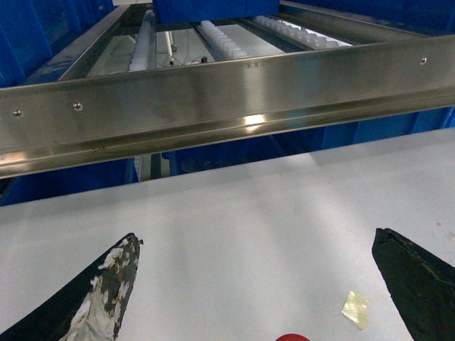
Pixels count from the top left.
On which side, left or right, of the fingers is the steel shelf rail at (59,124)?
left
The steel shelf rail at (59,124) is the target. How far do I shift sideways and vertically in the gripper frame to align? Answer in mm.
194 to the left, then 35 down
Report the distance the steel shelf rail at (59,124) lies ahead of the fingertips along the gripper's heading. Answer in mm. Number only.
213
